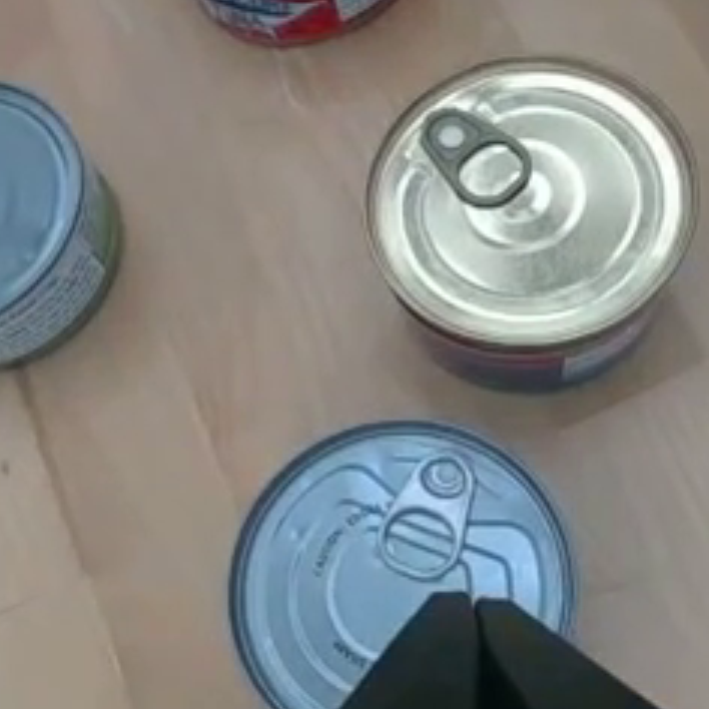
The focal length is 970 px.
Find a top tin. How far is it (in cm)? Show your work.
Location: (536, 205)
Edge pixels: (371, 204), (695, 204)
Apparent span = 695 − 371 = 324 px
Actual span ≈ 8.4 cm
Depth = focal length × actual span / apparent span = 970 × 8.4 / 324 = 25.1 cm
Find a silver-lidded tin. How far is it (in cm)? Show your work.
Location: (401, 518)
Edge pixels: (233, 620), (547, 498)
Apparent span = √((547 − 233)² + (620 − 498)²) = 337 px
Actual span ≈ 8.4 cm
Depth = focal length × actual span / apparent span = 970 × 8.4 / 337 = 24.2 cm
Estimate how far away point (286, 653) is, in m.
0.24
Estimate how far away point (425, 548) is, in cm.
24.3
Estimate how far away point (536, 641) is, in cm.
9.1
